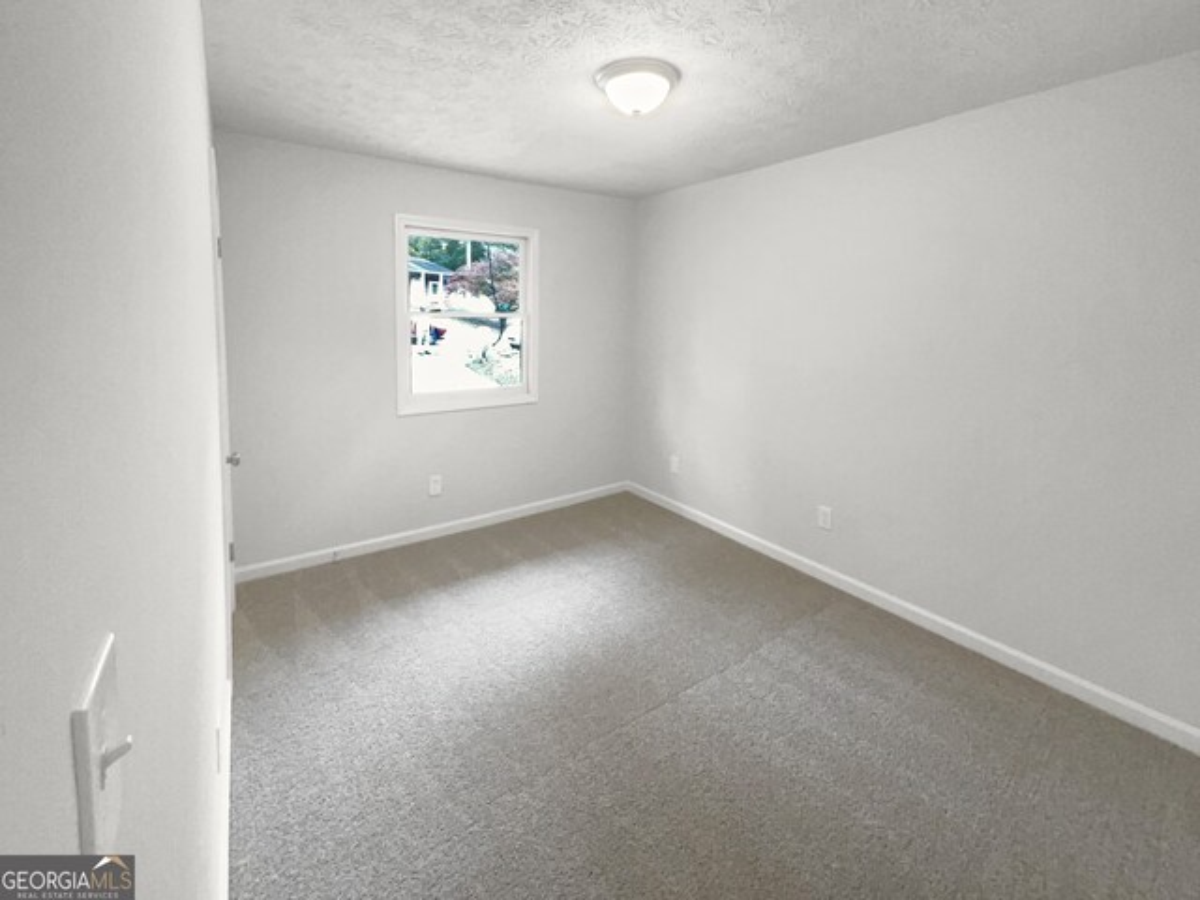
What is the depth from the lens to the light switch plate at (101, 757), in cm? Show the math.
Opposite edges: (103, 643), (115, 848)
Physical size across the line of sight: about 12.5 cm
Size in the image = sqrt((115 - 103)^2 + (848 - 643)^2) = 205 px
Focal length: about 620 px
Depth = focal length * physical size / size in the image = 620 * 12.5 / 205 = 37.8 cm
